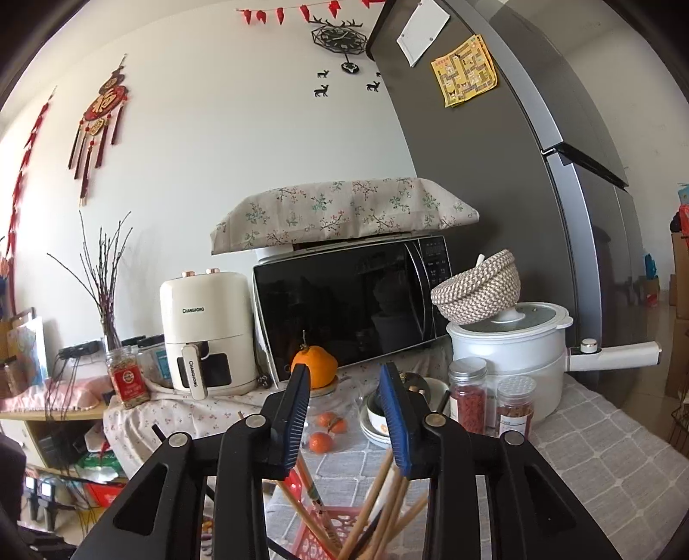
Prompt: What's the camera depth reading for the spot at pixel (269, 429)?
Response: 0.075 m

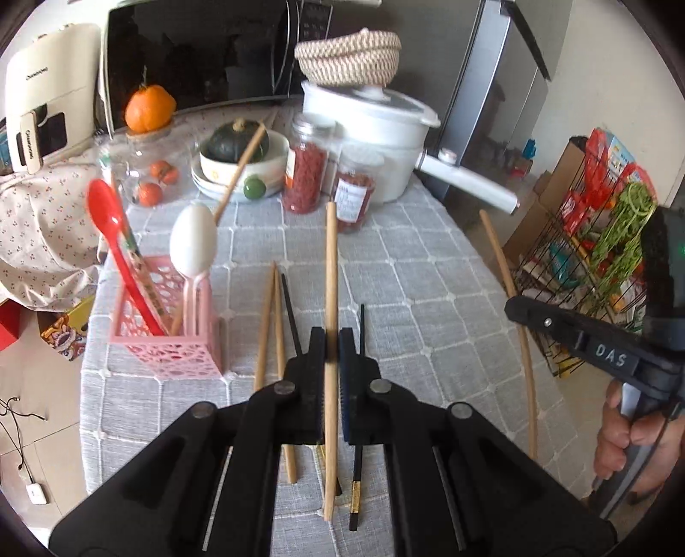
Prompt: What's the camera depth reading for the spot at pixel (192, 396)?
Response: 0.200 m

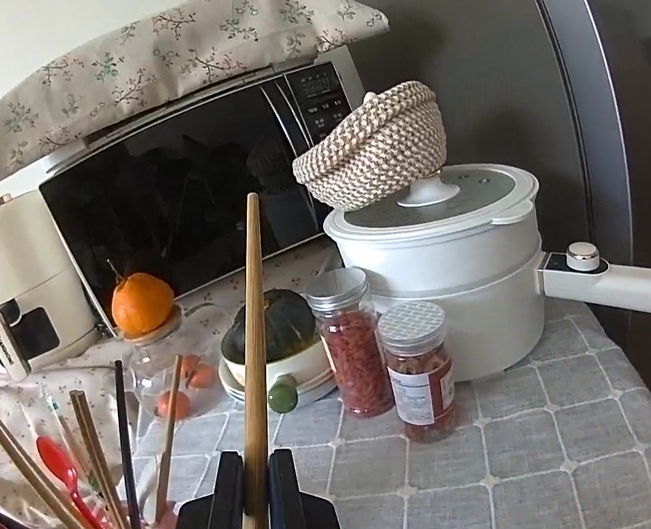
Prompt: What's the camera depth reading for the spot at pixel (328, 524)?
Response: 0.079 m

